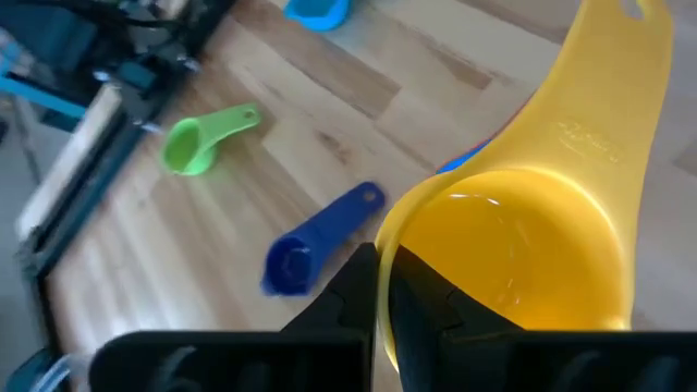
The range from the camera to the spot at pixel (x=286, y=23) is 42.3 cm.
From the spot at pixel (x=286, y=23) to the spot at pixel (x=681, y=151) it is 39.4 cm.
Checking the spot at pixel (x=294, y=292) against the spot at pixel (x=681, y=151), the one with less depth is the spot at pixel (x=681, y=151).
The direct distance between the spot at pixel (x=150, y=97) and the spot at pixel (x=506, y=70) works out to 46.1 cm.
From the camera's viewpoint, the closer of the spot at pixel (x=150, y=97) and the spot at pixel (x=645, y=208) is the spot at pixel (x=645, y=208).
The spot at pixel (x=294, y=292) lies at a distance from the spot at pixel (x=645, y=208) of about 25.7 cm.
